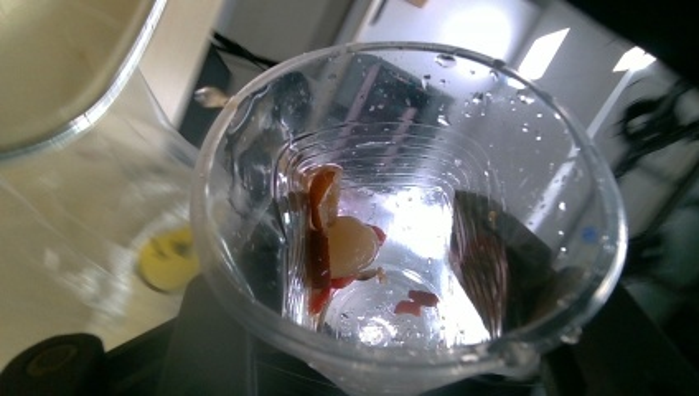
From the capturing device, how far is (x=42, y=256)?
0.28 meters

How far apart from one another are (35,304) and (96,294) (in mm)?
37

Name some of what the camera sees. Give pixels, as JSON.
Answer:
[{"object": "cup", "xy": [404, 215]}]

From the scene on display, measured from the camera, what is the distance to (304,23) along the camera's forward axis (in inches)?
58.57

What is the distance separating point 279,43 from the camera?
1476 millimetres

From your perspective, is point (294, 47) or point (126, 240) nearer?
point (126, 240)

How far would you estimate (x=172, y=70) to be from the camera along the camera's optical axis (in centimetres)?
41.9

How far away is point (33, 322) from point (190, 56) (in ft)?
1.06

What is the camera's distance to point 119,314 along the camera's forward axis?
0.955 ft

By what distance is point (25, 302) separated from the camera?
26.2 cm

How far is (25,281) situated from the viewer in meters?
0.27

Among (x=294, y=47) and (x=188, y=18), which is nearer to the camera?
(x=188, y=18)

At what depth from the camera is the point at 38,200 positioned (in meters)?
0.28

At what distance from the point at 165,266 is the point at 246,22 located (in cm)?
143.3

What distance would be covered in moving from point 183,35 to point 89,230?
0.24 m

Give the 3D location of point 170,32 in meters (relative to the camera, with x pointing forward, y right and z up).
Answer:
(0.377, -0.189, 0.175)

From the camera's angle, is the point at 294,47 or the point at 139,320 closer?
the point at 139,320

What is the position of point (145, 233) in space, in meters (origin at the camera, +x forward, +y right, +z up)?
(0.300, -0.171, -0.030)
